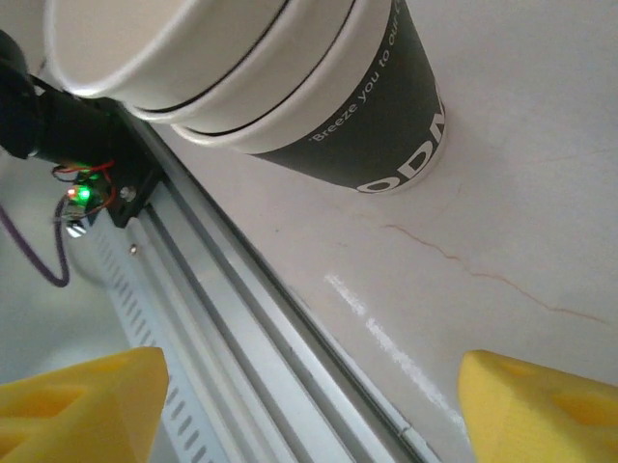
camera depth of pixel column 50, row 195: 0.465 m.
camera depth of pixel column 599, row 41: 0.154 m.
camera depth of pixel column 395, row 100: 0.125 m.
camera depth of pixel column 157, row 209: 0.319 m.
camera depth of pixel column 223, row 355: 0.244 m.
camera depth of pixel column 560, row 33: 0.163 m.
